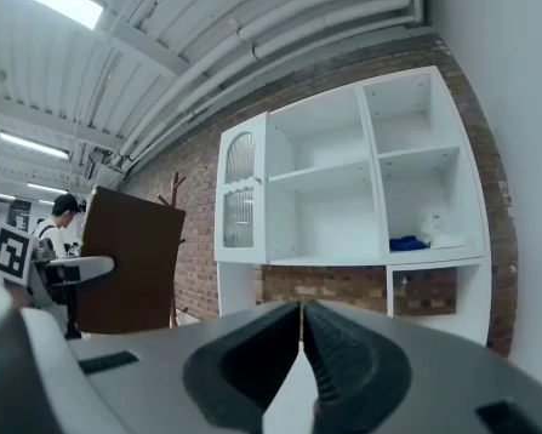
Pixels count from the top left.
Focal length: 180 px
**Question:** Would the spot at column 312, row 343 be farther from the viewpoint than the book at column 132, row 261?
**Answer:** Nope.

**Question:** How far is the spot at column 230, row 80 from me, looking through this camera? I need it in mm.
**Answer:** It's roughly 1267 mm from the lens.

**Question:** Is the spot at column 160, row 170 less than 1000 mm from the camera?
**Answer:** Nope.

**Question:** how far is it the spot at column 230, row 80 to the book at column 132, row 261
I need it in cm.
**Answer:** Roughly 154.1 cm in a straight line.

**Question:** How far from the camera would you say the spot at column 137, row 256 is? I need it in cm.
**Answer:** It's roughly 26.3 cm from the lens.

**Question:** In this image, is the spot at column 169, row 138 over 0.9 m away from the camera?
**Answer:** Yep.

